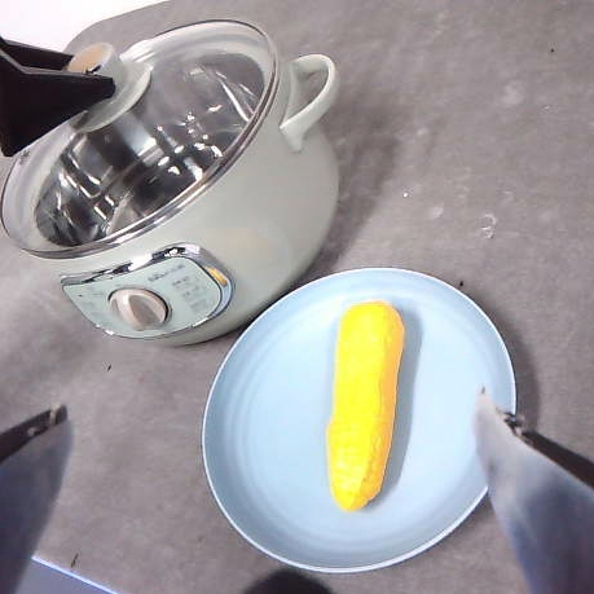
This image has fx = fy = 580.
the depth at the corn in centimeters?
Answer: 35.9 centimetres
how wide the corn is in centimeters?
Answer: 3.6 centimetres
What depth does the camera see the pot at in centimeters?
Answer: 36.2 centimetres
